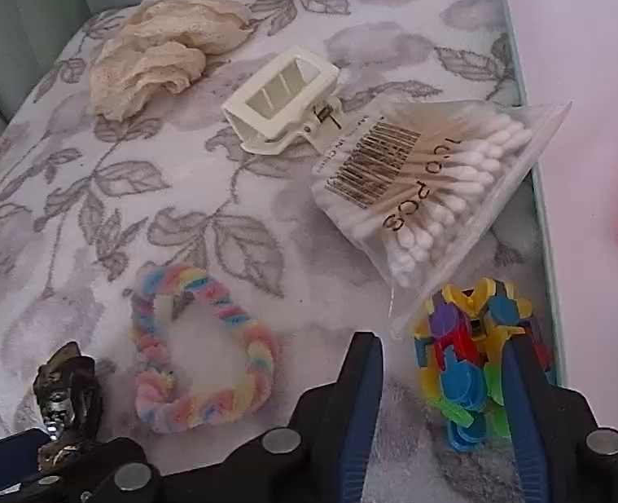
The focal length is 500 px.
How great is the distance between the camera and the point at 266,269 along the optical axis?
203 millimetres

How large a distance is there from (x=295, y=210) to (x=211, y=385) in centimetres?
8.1

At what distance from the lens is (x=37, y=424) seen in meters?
0.198

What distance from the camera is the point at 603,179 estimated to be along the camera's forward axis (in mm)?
164

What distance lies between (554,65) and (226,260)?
17.3cm

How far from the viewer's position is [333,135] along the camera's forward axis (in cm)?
22.9

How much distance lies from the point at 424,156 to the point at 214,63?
0.196 meters

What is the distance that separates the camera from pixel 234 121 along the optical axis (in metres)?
0.234

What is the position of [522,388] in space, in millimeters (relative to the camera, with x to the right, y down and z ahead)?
(41, 28, 91)

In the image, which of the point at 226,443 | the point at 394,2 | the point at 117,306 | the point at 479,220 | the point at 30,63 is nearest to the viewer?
the point at 479,220

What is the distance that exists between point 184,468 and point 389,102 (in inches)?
6.37

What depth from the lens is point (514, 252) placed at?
0.172 m

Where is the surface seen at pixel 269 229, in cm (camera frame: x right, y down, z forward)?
(-1.7, -0.9, 21.4)

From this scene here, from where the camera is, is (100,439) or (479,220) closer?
(479,220)

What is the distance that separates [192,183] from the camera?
246 mm

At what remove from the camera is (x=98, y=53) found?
379 mm

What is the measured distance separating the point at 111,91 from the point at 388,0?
0.587 ft

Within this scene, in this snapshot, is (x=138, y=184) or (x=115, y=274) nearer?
(x=115, y=274)

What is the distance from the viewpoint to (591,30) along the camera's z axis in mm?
202

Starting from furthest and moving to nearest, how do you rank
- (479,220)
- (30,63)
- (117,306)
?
1. (30,63)
2. (117,306)
3. (479,220)

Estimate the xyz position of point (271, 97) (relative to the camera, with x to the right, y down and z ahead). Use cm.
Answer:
(-1.9, -7.0, 22.6)

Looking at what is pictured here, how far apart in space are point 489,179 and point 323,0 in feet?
0.738

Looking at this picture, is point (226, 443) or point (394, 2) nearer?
point (226, 443)
